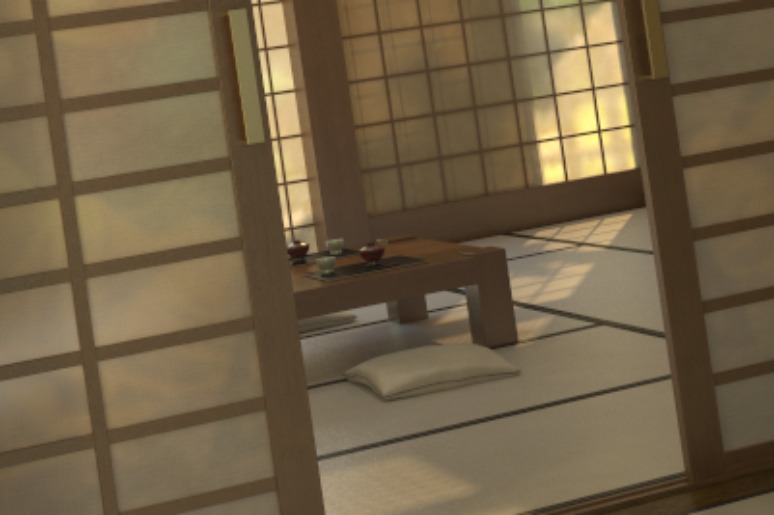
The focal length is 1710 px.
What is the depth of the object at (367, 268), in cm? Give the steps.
Edges: (309, 277), (428, 261)
Real span ≈ 44.9 cm
Span in pixels = √((428 - 309)² + (277 - 261)²) = 120 px
Distance from the camera = focal length × real span / span in pixels = 1710 × 44.9 / 120 = 639.8 cm
